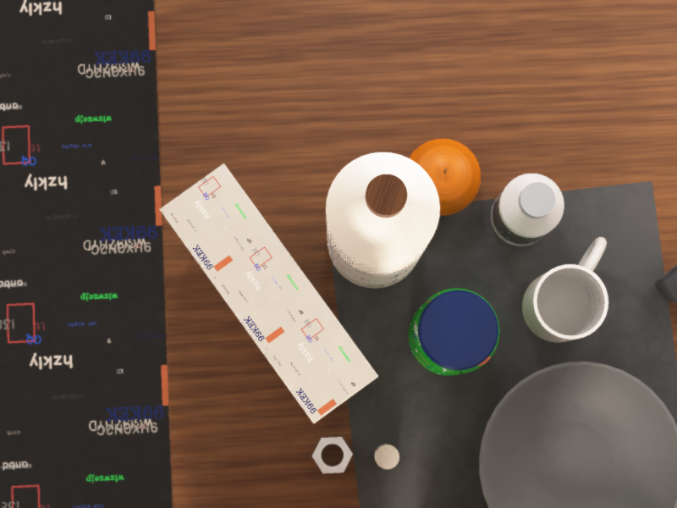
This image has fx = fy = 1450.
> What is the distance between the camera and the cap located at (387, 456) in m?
1.31
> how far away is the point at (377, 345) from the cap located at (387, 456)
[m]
0.10
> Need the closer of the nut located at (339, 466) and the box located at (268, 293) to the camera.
box
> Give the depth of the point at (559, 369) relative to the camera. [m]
1.29
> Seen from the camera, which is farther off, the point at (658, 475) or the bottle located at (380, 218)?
point at (658, 475)
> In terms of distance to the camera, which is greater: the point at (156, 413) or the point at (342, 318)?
point at (156, 413)
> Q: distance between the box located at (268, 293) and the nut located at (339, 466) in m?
0.30
